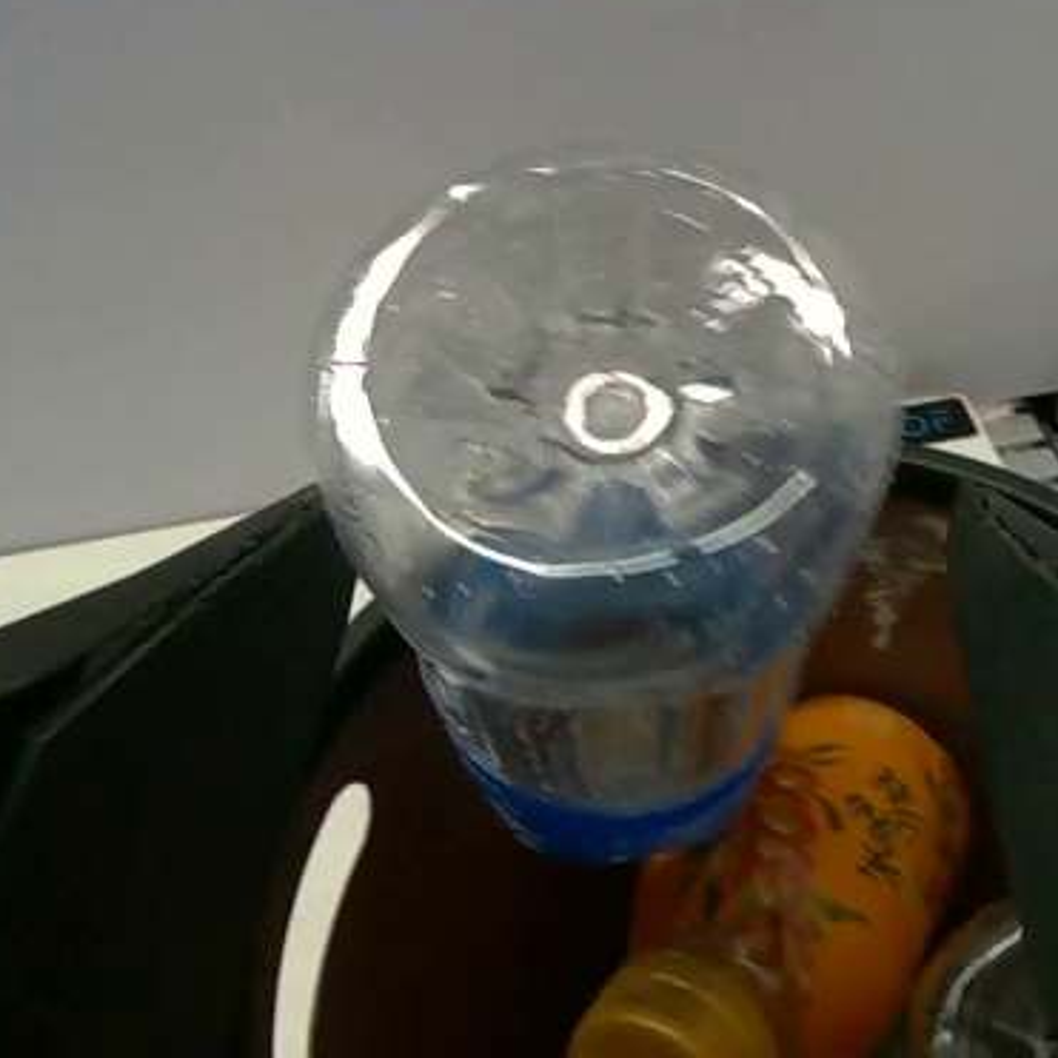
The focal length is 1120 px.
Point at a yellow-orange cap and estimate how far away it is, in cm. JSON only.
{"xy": [674, 1002], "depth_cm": 20.4}
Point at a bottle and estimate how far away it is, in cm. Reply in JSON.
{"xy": [782, 936], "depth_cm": 22.4}
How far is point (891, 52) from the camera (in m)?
0.50
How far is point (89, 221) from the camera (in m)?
0.50
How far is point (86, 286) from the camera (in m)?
0.52
